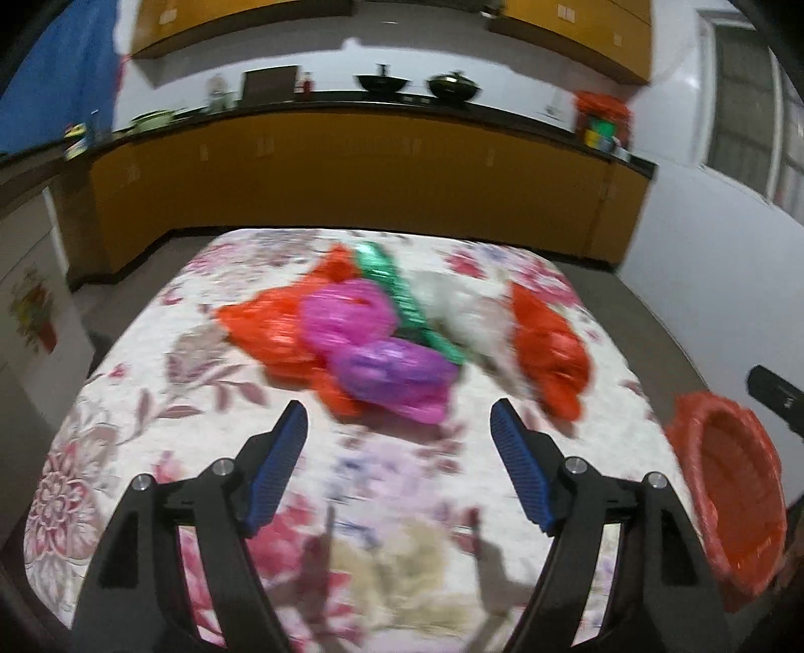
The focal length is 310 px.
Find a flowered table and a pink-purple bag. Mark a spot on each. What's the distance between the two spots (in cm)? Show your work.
Flowered table: pixel (392, 482), depth ≈ 16.9 cm
Pink-purple bag: pixel (382, 352), depth ≈ 18.7 cm
Difference across the image ≈ 7.8 cm
Depth difference = 18.7 − 16.9 = 1.8 cm
Total distance = √(difference across the image² + depth difference²) = √(7.8² + 1.8²) = 8.0 cm
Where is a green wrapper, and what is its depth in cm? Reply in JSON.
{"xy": [402, 297], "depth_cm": 24.6}
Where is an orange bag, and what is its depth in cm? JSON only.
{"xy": [271, 327], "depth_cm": 21.2}
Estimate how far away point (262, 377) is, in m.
0.222
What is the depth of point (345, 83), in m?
1.500
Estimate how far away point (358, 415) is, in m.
0.206
